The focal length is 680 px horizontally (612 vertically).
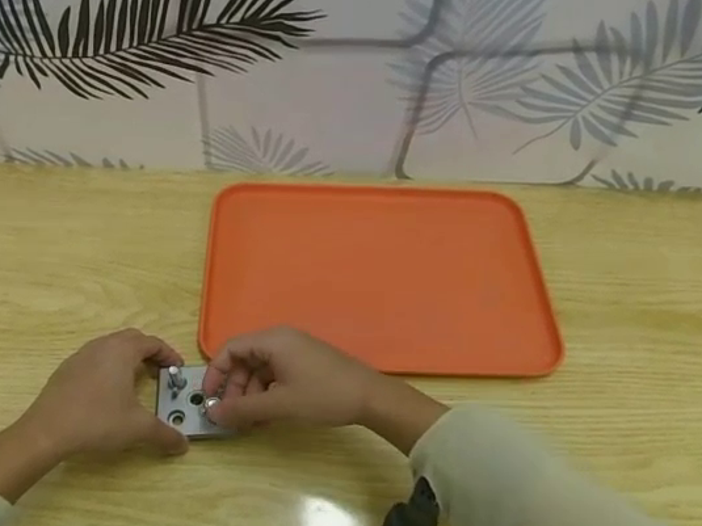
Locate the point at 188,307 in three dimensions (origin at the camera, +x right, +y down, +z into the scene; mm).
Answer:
(-142, 43, 584)

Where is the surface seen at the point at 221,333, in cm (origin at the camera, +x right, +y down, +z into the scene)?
(-10.9, 6.4, 56.4)

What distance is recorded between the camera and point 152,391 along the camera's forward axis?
53.8 cm

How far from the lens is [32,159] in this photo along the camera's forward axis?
664 mm

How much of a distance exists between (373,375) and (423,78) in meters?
0.289

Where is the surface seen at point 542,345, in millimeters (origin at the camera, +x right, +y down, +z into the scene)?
(159, 76, 591)

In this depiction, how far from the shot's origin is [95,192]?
0.664 m

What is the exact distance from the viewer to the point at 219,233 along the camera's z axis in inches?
24.47

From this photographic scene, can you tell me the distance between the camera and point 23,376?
0.532 m

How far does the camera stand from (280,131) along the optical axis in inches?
25.05

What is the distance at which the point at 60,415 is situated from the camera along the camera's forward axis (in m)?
0.418

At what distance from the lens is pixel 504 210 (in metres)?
0.658

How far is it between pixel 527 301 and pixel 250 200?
268 millimetres

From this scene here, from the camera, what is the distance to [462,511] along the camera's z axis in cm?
40.0

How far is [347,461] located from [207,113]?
1.170 ft
